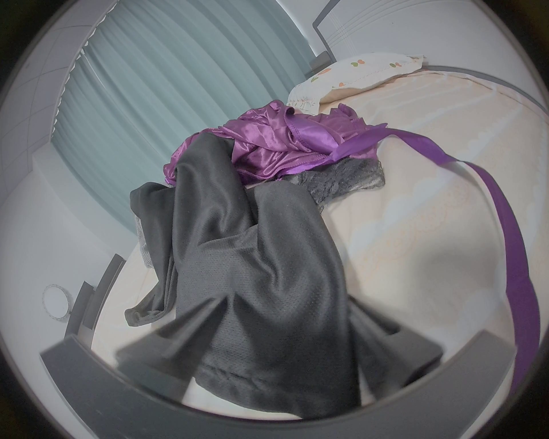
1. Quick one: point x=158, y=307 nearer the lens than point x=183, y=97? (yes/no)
yes
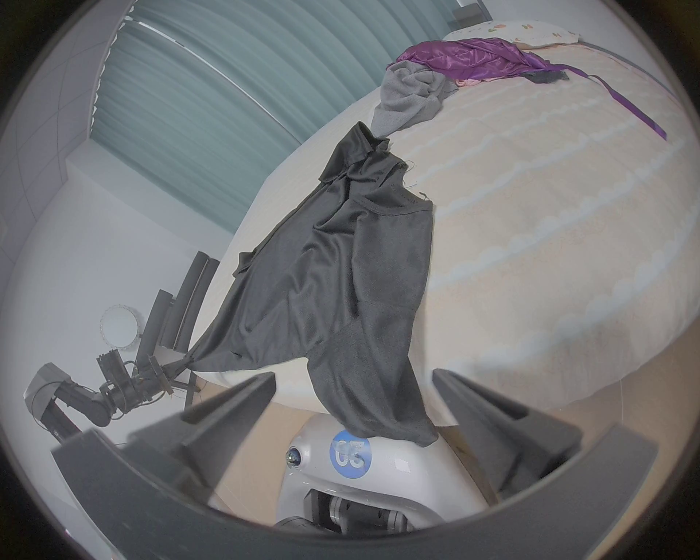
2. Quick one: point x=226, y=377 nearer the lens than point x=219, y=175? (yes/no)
yes
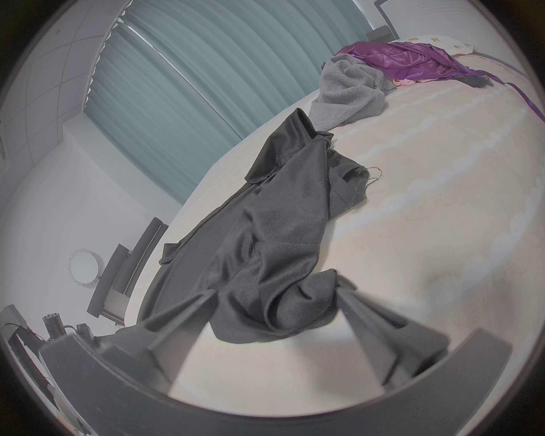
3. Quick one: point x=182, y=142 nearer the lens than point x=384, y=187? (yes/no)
no
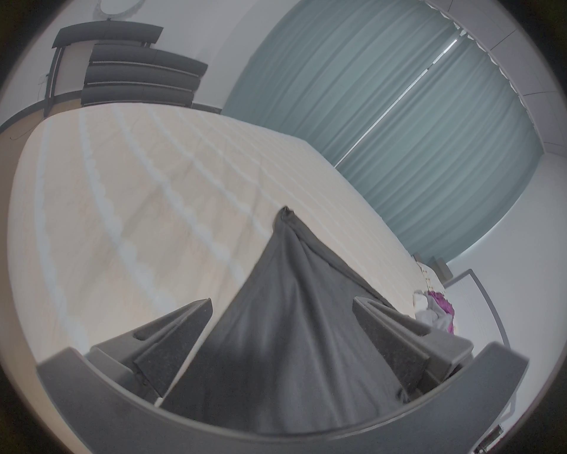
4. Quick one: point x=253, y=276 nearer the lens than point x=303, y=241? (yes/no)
yes
